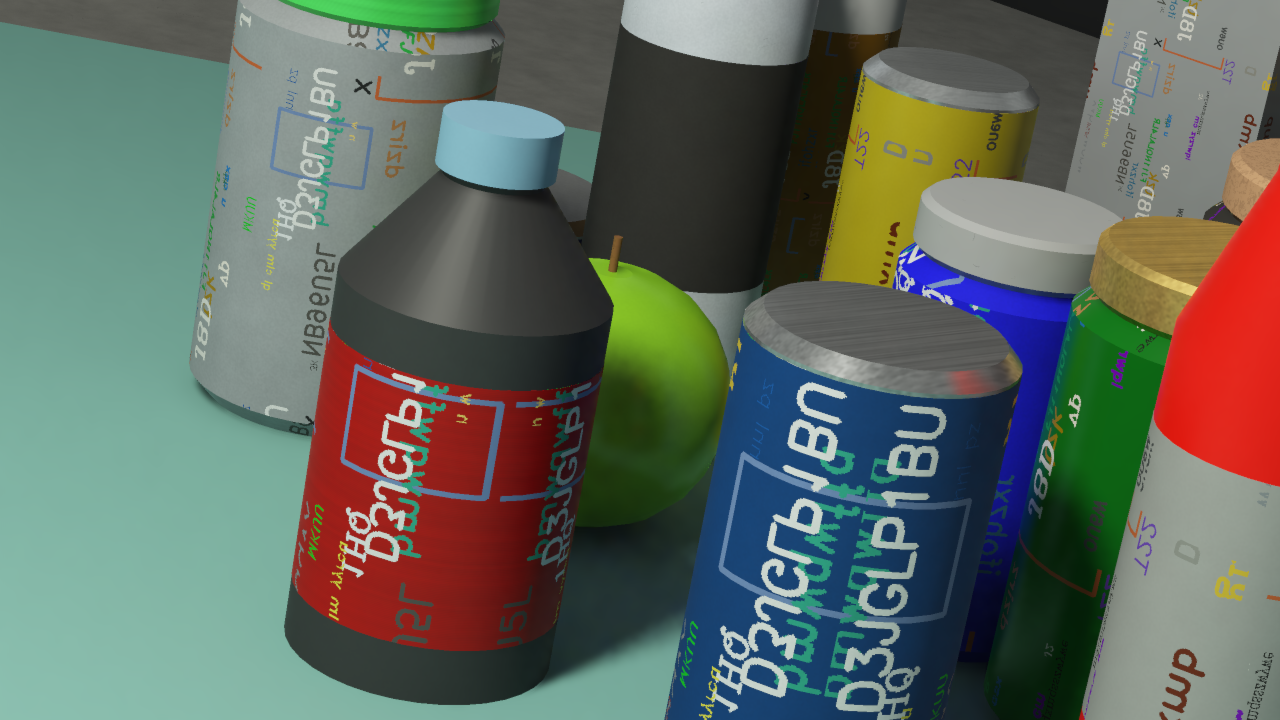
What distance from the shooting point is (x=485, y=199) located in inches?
30.45

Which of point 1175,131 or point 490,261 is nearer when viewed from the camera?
point 490,261

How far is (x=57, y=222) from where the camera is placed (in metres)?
1.091

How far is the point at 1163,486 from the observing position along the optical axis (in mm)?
727

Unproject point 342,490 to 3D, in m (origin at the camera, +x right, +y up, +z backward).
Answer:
(-0.073, -0.032, -0.787)

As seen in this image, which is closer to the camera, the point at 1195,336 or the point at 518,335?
the point at 1195,336

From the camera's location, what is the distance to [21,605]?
809 millimetres

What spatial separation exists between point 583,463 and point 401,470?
5.0cm

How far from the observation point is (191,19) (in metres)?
3.830

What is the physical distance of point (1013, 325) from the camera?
83.8cm

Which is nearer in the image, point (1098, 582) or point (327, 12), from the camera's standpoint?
point (1098, 582)

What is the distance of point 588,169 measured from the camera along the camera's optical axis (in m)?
1.263

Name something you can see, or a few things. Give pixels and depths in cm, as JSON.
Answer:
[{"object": "bottle", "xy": [452, 427], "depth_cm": 77.1}]

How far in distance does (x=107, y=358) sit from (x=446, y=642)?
23.2cm

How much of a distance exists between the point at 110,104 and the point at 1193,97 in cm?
47.2

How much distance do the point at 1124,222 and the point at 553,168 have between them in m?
0.151

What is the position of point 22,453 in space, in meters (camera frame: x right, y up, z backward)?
(-0.173, -0.026, -0.900)

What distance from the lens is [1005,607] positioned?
835mm
